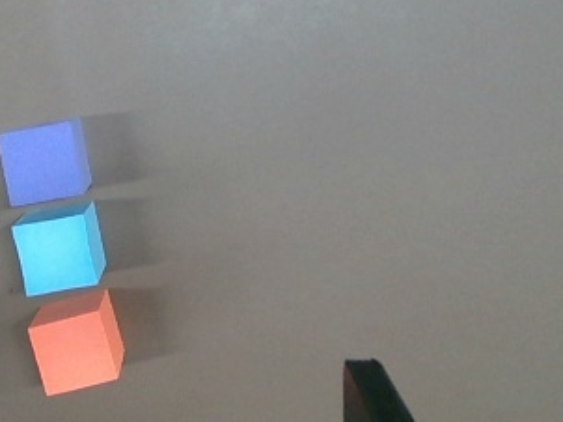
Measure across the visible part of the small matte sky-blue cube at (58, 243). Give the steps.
Physical span ~ 6.5 cm
Edge pixels: (52, 209), (67, 288)
Span in pixels = sqrt((67 - 52)**2 + (288 - 209)**2) = 80 px
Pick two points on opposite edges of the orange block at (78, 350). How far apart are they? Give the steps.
Physical span ~ 7.5 cm
Edge pixels: (64, 300), (89, 386)
Span in pixels = sqrt((89 - 64)**2 + (386 - 300)**2) = 90 px
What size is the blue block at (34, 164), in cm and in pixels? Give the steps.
Physical span ~ 6.7 cm
Edge pixels: (5, 170), (87, 154)
Span in pixels = sqrt((87 - 5)**2 + (170 - 154)**2) = 84 px
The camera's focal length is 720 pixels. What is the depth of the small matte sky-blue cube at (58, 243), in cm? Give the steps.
Distance = focal length * physical span / span in pixels = 720 * 6.5 / 80 = 58.5 cm
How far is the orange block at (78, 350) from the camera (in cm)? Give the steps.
Distance = focal length * physical span / span in pixels = 720 * 7.5 / 90 = 60.0 cm
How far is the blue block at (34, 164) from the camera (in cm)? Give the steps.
Distance = focal length * physical span / span in pixels = 720 * 6.7 / 84 = 57.4 cm
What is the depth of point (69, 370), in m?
0.59
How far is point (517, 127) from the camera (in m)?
0.64
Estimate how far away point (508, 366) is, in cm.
65.5
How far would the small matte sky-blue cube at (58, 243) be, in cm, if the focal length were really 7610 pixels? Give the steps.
Distance = focal length * physical span / span in pixels = 7610 * 6.5 / 80 = 618.3 cm
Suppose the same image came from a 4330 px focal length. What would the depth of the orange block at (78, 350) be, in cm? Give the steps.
Distance = focal length * physical span / span in pixels = 4330 * 7.5 / 90 = 360.8 cm
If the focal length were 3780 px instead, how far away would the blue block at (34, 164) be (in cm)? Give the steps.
Distance = focal length * physical span / span in pixels = 3780 * 6.7 / 84 = 301.5 cm
